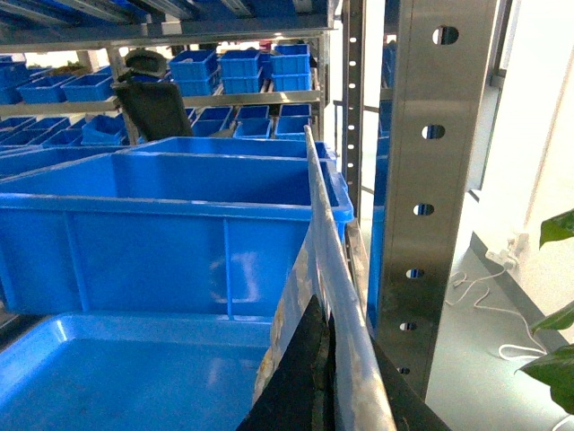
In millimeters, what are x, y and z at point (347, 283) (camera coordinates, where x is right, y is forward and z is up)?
(13, 88, -15)

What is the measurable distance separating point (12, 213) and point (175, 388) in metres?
0.280

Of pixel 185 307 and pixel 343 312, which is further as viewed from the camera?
pixel 185 307

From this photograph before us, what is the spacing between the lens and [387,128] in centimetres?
21.9

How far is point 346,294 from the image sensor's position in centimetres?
8.4

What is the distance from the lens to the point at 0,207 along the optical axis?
0.418 m

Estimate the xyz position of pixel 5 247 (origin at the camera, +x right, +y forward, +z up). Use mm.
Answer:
(-353, 438, -29)

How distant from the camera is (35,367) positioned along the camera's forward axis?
40.8 centimetres

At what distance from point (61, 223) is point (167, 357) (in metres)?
0.201

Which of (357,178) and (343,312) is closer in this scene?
(343,312)

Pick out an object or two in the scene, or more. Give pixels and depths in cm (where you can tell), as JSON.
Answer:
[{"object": "perforated steel post", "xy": [439, 180], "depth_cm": 22.1}, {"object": "thin glossy sheet", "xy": [327, 270]}]

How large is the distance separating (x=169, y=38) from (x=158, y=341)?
91.0cm

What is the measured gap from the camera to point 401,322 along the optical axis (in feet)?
0.907

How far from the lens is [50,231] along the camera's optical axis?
0.426 m

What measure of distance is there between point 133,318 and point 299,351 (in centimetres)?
43.7

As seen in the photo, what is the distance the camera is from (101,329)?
45.4cm

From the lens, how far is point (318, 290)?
0.110 m

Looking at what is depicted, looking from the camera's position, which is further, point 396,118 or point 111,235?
point 111,235
